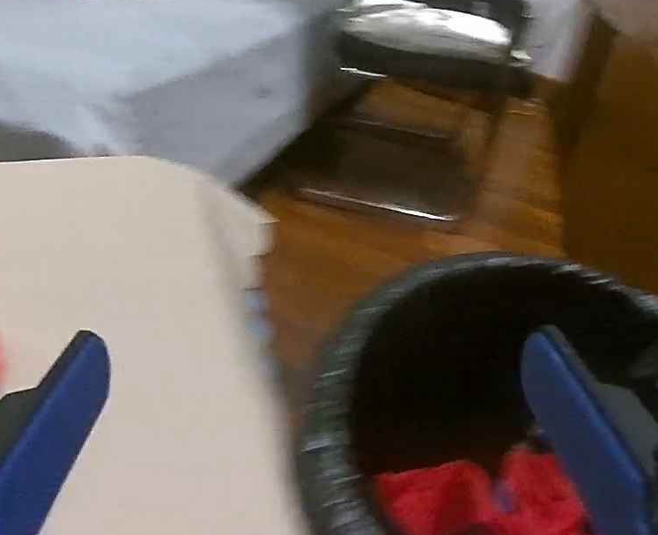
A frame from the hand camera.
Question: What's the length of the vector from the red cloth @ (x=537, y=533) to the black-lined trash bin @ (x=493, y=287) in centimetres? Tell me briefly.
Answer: They're about 19.9 centimeters apart.

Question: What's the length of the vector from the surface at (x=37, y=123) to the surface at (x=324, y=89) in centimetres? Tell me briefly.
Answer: They're about 96.1 centimeters apart.

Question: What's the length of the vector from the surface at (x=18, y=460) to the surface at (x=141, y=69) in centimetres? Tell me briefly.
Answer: They're about 77.3 centimeters apart.

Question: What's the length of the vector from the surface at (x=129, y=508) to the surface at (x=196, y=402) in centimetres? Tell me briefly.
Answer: They're about 7.5 centimeters apart.

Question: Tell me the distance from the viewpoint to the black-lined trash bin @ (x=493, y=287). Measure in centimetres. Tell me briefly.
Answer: The black-lined trash bin @ (x=493, y=287) sits about 40.4 centimeters away.

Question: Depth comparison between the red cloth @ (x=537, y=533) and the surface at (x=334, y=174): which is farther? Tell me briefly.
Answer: The surface at (x=334, y=174), I'd say.

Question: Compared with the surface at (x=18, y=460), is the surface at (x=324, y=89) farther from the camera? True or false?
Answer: true

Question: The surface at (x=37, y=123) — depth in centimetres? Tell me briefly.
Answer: Around 59.6 centimeters.

